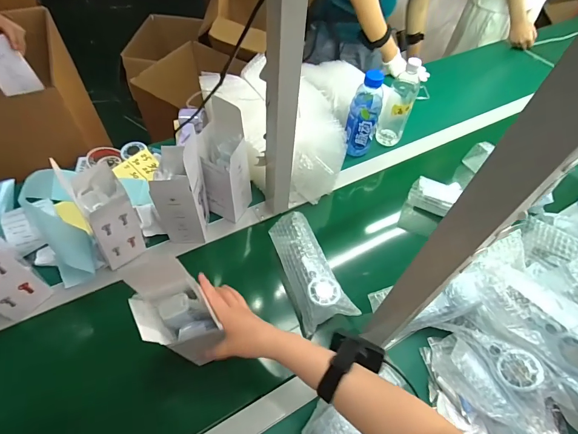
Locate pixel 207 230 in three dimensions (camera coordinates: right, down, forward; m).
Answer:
(-0.166, 0.027, 0.689)

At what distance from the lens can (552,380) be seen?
1.560ft

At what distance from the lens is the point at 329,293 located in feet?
1.924

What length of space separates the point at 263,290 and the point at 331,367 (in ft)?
2.384

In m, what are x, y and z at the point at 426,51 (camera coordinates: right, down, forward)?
(0.672, -0.805, 1.647)

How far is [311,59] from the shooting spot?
3.782 ft

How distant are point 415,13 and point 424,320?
110.4 cm

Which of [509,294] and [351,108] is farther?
[351,108]

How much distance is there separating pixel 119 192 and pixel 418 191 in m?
0.601

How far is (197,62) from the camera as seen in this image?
151.0cm

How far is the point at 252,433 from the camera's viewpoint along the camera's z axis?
50.0 centimetres

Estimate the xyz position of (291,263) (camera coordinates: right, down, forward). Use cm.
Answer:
(0.4, 8.5, 62.0)

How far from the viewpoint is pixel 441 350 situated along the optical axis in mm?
562

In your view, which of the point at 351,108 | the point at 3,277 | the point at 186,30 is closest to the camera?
the point at 3,277

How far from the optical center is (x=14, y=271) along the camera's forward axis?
529 mm

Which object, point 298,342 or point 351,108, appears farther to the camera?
point 351,108

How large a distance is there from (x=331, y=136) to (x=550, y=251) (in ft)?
1.571

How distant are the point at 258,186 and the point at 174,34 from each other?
5.285ft

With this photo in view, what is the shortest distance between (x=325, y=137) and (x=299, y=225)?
20.9 cm

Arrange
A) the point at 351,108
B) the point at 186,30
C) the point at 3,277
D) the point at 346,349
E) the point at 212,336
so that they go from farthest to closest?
the point at 186,30, the point at 351,108, the point at 3,277, the point at 212,336, the point at 346,349

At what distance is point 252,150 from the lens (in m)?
0.683

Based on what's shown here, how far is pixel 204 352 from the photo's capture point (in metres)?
0.458
